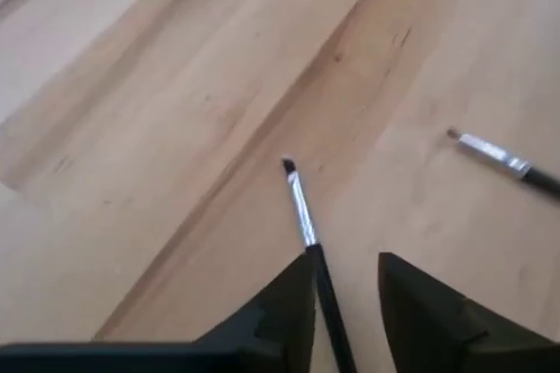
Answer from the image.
If I wanted my jaws lined up with the silver ferrule at <513, 164>, how far would I slide sideways, in inches? Format: JSON Count right as positive.
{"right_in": 3.1}
What left/right and up/down correction puts the thin brush at <344, 354> dead ahead of the jaws, in inches? Format: JSON Count right and down as positive.
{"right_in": 0.0, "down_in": 1.5}
Tell me how much farther the gripper must advance to line up with the silver ferrule at <513, 164>. [inches] Format: JSON
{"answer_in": 2.5}
What's the remaining forward stroke to the thin brush at <344, 354>, in inches? Format: JSON
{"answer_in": 0.3}
